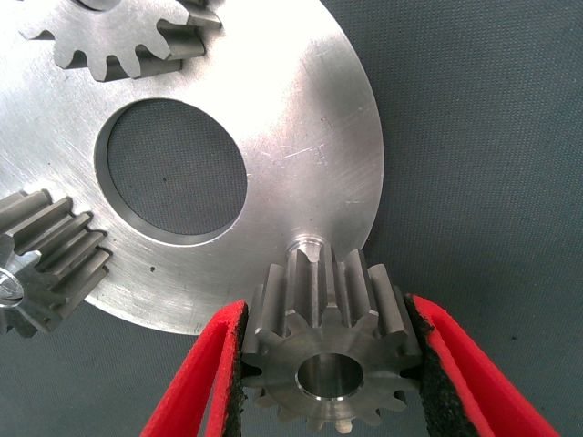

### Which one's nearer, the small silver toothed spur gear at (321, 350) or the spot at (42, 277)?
the small silver toothed spur gear at (321, 350)

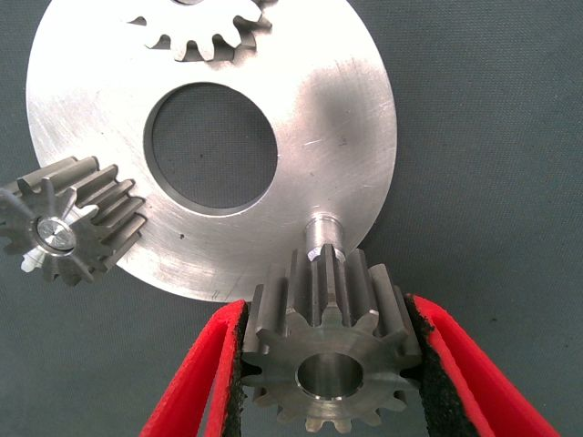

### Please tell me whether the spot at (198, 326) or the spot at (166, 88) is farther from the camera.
the spot at (198, 326)

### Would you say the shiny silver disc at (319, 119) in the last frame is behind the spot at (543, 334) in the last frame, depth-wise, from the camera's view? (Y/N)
N

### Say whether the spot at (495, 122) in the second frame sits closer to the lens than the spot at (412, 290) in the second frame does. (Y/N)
Y

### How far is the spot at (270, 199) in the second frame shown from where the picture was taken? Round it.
roughly 14 centimeters

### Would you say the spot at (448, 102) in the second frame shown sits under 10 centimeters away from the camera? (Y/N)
N

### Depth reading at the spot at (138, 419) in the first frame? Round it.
roughly 18 centimeters

